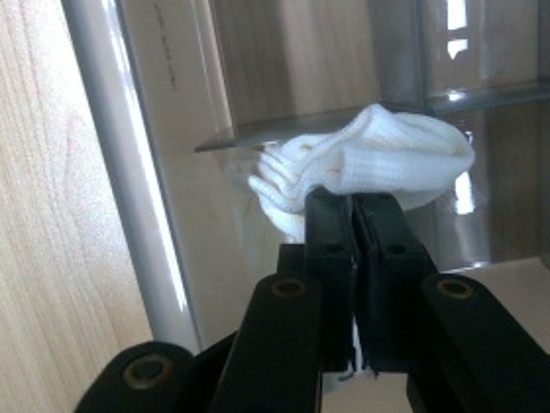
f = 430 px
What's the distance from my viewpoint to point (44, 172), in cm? 16.0cm
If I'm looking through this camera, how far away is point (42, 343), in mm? 180mm
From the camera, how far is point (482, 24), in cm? 14.3cm
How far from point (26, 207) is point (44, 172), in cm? 1.6cm
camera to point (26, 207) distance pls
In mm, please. 164mm
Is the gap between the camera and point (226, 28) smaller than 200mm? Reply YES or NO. YES
